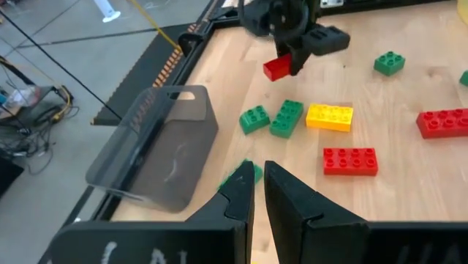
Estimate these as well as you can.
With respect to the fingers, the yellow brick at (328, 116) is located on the right.
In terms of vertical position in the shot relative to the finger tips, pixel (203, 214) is further down.
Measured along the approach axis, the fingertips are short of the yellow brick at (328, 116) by 0.247 m.
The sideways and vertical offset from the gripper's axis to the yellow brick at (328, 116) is 0.128 m to the right and 0.042 m down.
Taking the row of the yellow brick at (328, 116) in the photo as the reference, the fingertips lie below it.
